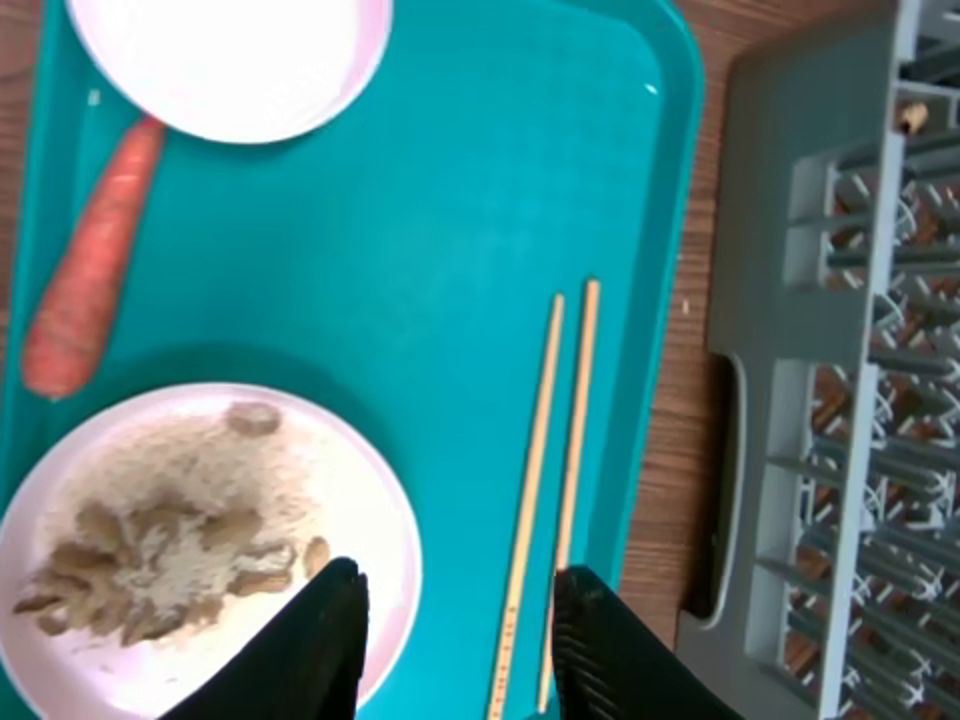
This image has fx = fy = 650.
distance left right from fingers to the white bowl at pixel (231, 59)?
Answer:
100 mm to the left
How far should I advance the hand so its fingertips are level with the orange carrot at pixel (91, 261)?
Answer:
186 mm
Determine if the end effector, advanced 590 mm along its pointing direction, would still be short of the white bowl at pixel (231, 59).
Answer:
no
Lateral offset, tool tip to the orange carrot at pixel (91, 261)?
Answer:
153 mm to the left
